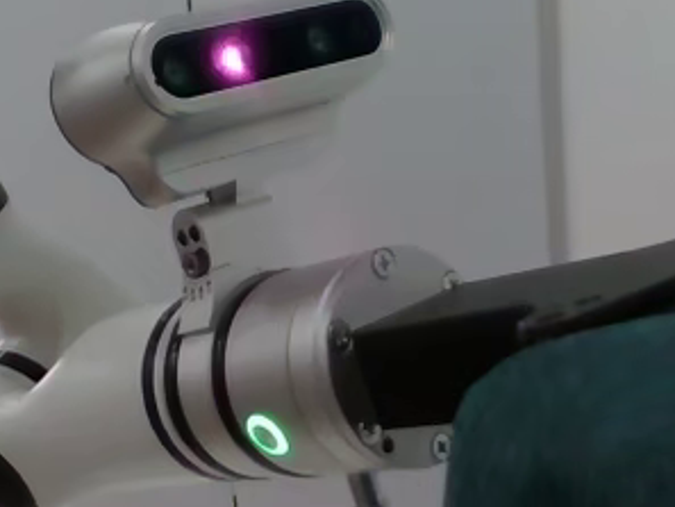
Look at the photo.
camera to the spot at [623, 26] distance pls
around 48.7 inches
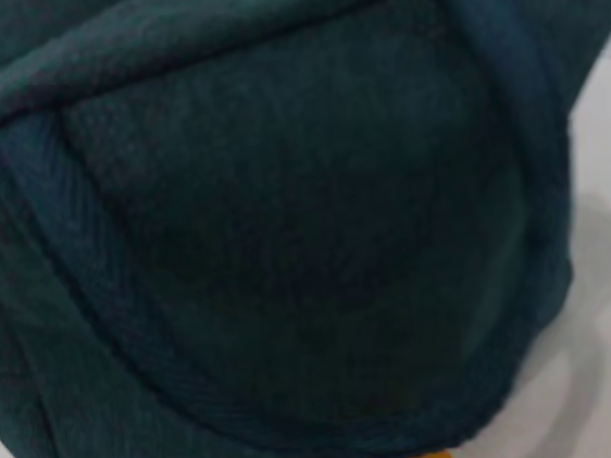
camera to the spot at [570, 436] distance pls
around 9.9 inches
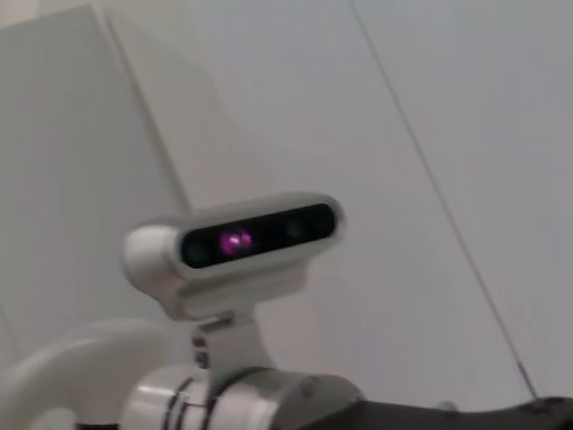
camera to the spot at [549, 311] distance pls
around 26.5 inches
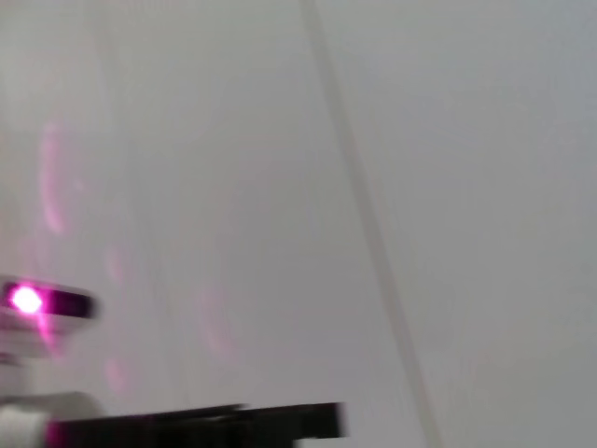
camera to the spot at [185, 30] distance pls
around 22.0 inches
